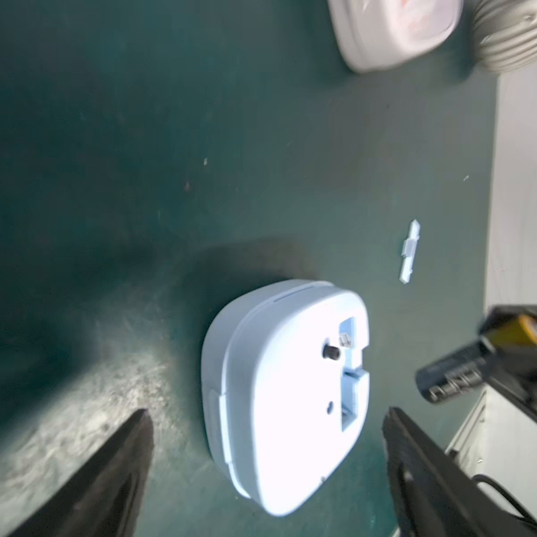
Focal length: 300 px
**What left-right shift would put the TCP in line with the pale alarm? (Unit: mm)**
right by 5

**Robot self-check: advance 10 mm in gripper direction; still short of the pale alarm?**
yes

